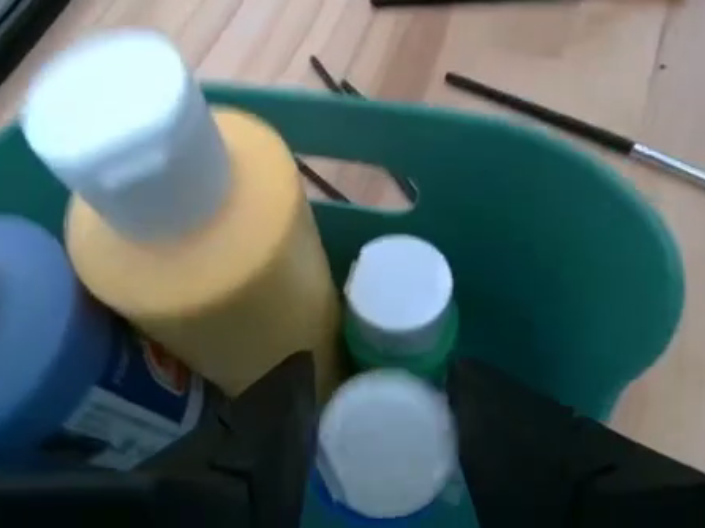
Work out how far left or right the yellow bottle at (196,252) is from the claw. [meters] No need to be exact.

0.04 to the left

